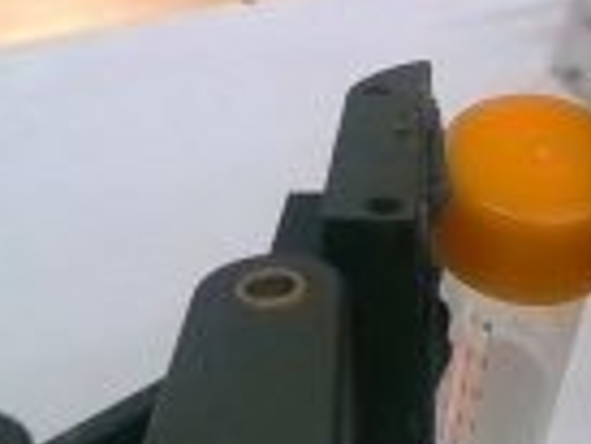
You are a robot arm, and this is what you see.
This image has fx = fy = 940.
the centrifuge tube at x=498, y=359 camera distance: 10.1 cm
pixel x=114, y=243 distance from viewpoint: 34.7 cm
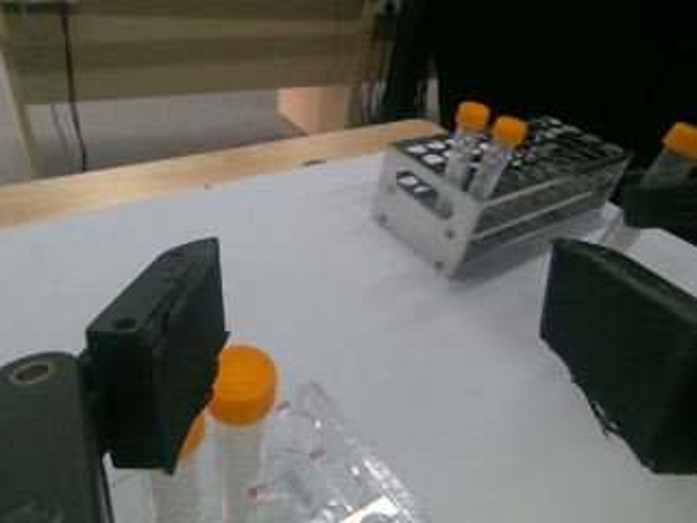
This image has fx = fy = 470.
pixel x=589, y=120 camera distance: 110.5 cm
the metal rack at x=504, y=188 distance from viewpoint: 36.5 cm
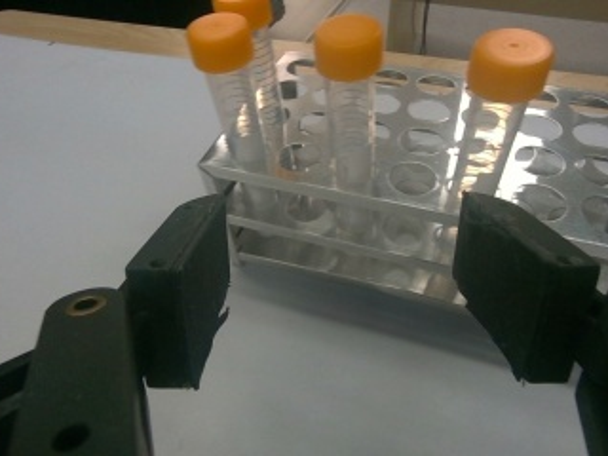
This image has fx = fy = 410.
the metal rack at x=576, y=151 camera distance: 16.5 cm
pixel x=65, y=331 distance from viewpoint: 6.4 cm
